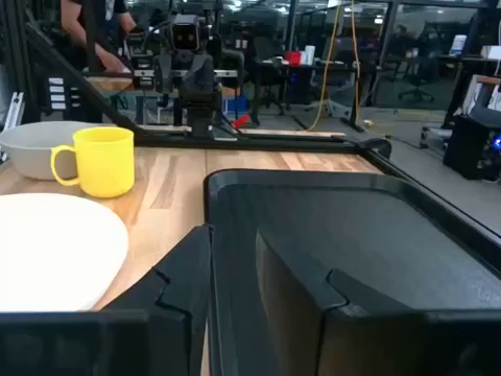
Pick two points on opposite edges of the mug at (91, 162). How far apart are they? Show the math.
True size ≈ 12.3 cm
Edge pixels: (50, 162), (134, 162)
Size in pixels = 134 − 50 = 84 px
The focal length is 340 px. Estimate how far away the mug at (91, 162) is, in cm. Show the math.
Distance from the camera = focal length × true size / size in pixels = 340 × 12.3 / 84 = 49.8 cm
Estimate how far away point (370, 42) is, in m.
3.77
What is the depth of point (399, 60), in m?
4.00
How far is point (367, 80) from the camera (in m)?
3.87
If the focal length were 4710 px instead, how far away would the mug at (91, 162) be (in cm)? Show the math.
Distance from the camera = focal length × true size / size in pixels = 4710 × 12.3 / 84 = 689.7 cm
